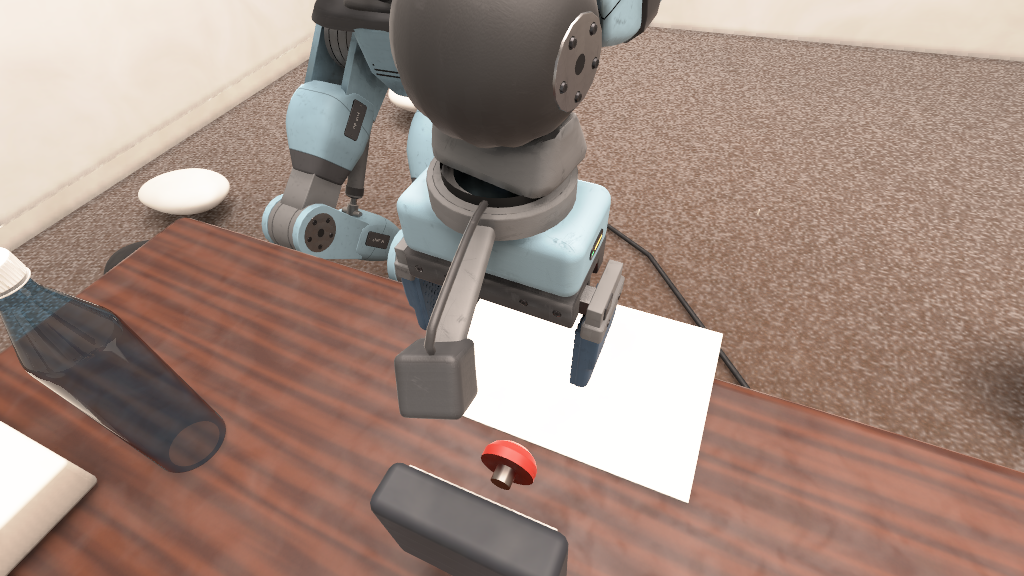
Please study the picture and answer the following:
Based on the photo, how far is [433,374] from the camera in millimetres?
171

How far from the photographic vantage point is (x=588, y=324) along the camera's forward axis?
0.252 meters

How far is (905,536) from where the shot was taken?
41.4 cm

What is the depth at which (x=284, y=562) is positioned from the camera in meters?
0.431

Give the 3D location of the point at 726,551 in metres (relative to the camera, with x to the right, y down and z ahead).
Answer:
(0.178, 0.219, 0.415)

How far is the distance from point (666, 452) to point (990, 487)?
274 millimetres

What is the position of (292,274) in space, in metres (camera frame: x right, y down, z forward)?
(-0.295, -0.018, 0.673)

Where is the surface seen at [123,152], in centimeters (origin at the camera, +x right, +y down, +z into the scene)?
(-168.5, -58.8, 216.9)

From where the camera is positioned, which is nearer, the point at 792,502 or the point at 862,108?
the point at 792,502

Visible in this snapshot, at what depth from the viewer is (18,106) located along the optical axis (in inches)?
71.70

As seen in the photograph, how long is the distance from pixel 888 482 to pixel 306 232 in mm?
1079

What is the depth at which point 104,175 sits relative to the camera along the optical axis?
212.1cm

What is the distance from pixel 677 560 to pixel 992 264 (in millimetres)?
1782

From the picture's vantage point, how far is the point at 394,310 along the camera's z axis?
61.7cm

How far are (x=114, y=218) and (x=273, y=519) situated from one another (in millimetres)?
2122

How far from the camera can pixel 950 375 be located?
1.299 meters

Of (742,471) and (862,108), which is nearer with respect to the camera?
(742,471)

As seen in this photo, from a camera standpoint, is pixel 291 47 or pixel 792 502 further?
pixel 291 47

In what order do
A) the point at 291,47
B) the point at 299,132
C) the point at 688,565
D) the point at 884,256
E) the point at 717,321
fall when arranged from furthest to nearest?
the point at 291,47
the point at 884,256
the point at 717,321
the point at 299,132
the point at 688,565

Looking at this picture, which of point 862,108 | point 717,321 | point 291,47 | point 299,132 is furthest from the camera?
point 291,47

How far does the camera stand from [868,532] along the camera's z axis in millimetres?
418

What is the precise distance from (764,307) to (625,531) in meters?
1.253

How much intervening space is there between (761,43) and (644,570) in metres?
3.017
